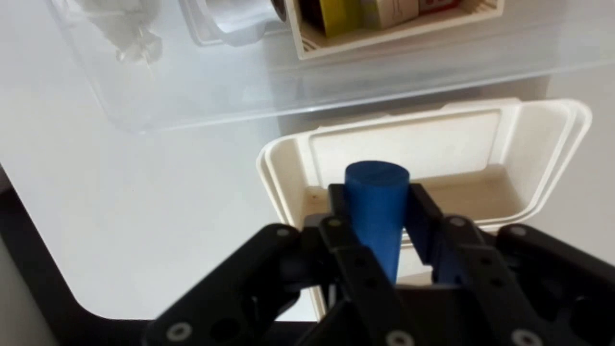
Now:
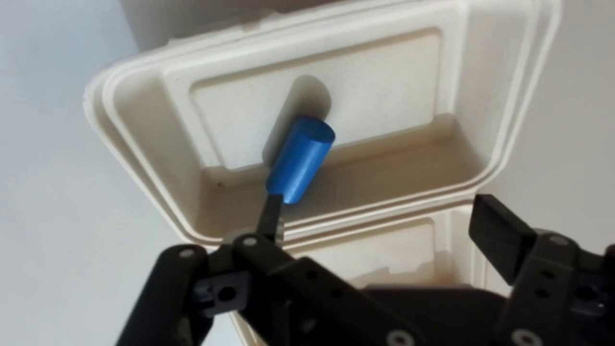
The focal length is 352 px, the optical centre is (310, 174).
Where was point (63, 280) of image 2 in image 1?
[193, 251]
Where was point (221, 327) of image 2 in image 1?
[296, 299]
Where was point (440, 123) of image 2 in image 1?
[492, 170]
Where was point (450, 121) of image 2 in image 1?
[500, 169]
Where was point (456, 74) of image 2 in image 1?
[509, 137]
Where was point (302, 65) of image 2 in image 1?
[391, 127]
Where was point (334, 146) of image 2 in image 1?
[408, 180]
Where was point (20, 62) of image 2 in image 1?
[197, 108]
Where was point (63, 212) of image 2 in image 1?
[203, 205]
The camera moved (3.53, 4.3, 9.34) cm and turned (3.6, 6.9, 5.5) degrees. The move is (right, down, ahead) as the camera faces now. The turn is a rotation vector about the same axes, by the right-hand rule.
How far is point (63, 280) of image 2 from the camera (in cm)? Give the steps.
Same point in image 1: (193, 251)
Lens distortion: small
With the camera's turn undone = (193, 251) rotated by (-3.6, -6.9, -5.5) degrees = (151, 293)
Parallax in x = 151 - 63 = 88 px
Pixels from centre = 151 - 310 = -159 px
Depth = (focal length * move right - pixels from centre * move ahead) / parallax = (352 * 3.53 - (-159) * 9.34) / 88 = (1242.56 - (-1485.06)) / 88 = 2727.62 / 88 = 31.0 cm
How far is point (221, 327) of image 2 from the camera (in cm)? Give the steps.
Same point in image 1: (296, 299)
Lens distortion: small
With the camera's turn undone = (296, 299) rotated by (-3.6, -6.9, -5.5) degrees = (266, 329)
Parallax in x = 266 - 221 = 45 px
Pixels from centre = 266 - 310 = -44 px
Depth = (focal length * move right - pixels from centre * move ahead) / parallax = (352 * 3.53 - (-44) * 9.34) / 45 = (1242.56 - (-410.96)) / 45 = 1653.52 / 45 = 36.7 cm
